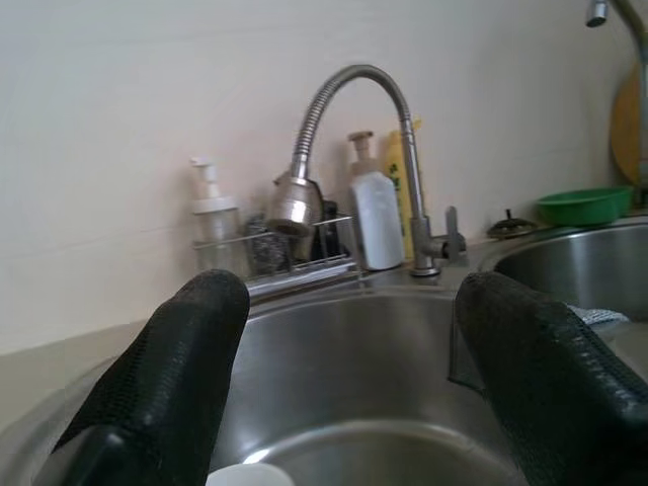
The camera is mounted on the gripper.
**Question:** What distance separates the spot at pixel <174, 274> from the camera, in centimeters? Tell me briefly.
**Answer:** The spot at pixel <174, 274> appears at a camera distance of 52.5 cm.

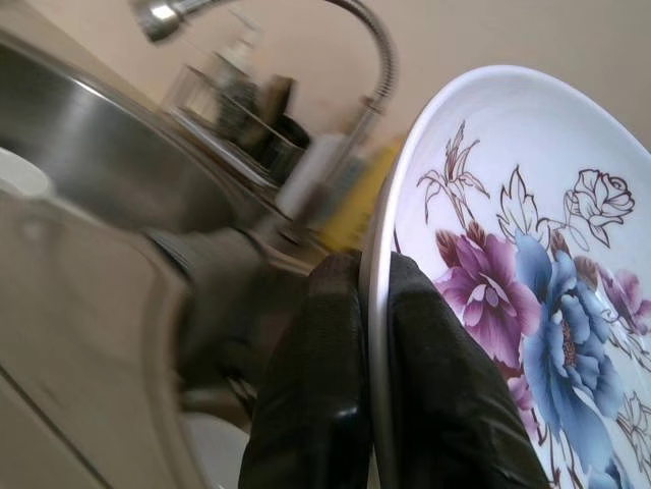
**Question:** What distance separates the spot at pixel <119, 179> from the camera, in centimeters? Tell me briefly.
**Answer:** The spot at pixel <119, 179> appears at a camera distance of 53.5 cm.

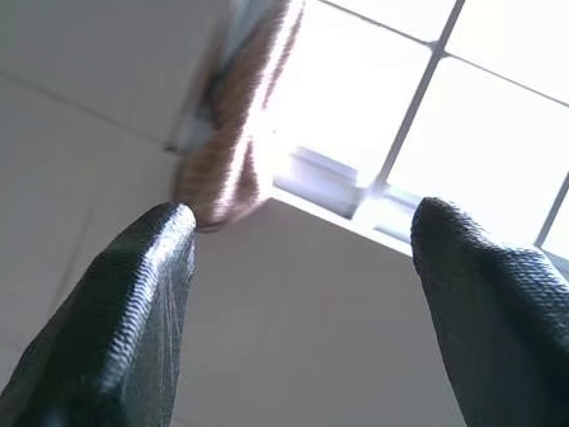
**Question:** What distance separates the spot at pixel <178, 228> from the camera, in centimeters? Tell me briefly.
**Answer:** The spot at pixel <178, 228> appears at a camera distance of 9.3 cm.

